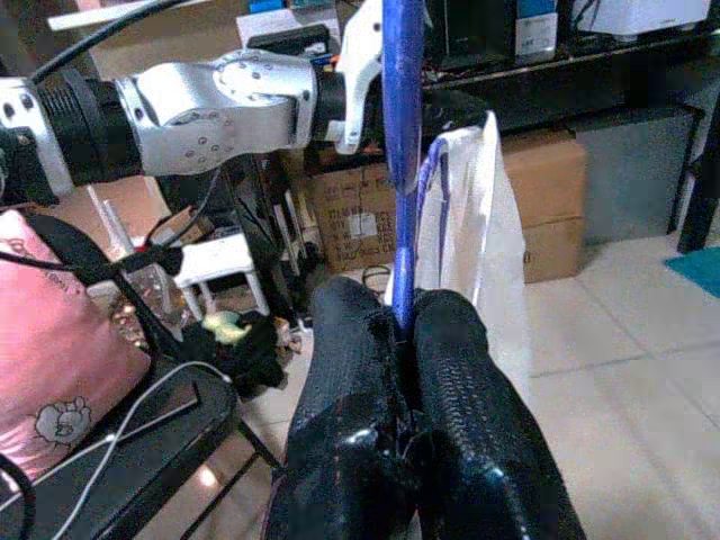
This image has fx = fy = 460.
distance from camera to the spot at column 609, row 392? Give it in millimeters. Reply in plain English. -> Along the camera's viewing axis, the spot at column 609, row 392 is 1010 mm out.
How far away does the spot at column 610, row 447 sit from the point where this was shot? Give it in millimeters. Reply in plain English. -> The camera sees the spot at column 610, row 447 at a depth of 910 mm.
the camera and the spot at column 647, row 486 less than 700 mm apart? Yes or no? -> no
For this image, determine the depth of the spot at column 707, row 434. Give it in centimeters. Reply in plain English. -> Along the camera's viewing axis, the spot at column 707, row 434 is 90.8 cm out.
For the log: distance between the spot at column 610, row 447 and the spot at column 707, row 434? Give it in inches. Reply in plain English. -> The direct distance between the spot at column 610, row 447 and the spot at column 707, row 434 works out to 7.7 in.
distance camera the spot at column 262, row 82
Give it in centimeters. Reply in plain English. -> From the lens, the spot at column 262, row 82 is about 28.7 cm away.
